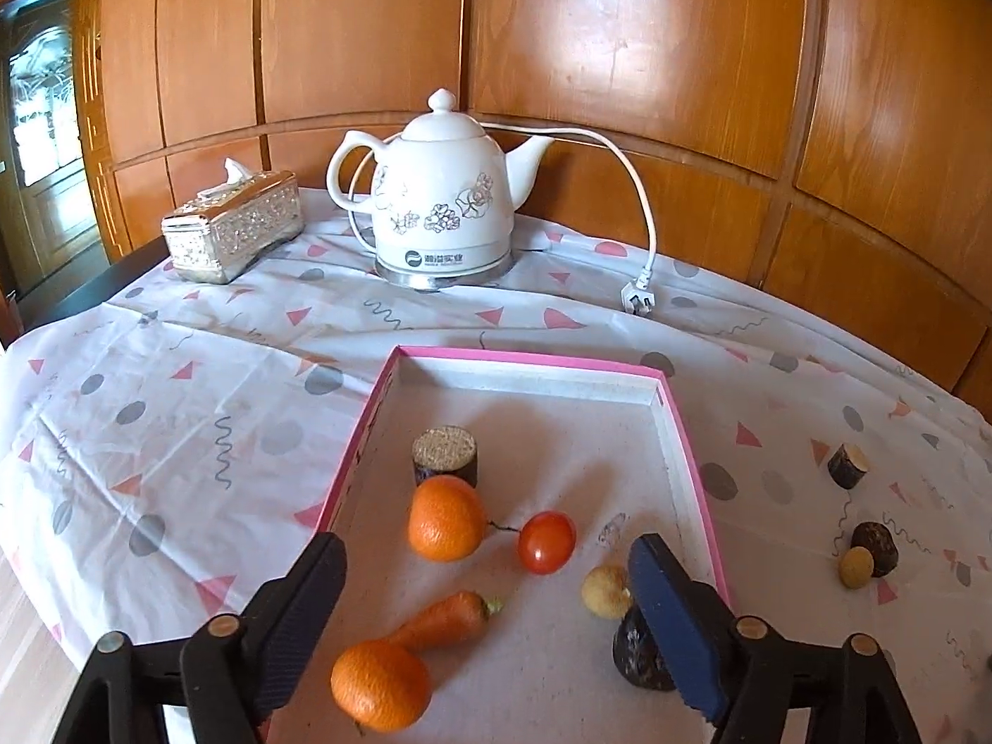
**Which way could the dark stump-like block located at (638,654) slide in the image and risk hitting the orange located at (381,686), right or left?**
left

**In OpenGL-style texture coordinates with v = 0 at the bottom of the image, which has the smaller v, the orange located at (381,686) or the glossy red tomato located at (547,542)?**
the orange

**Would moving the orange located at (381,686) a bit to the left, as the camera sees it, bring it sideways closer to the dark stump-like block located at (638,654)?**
no

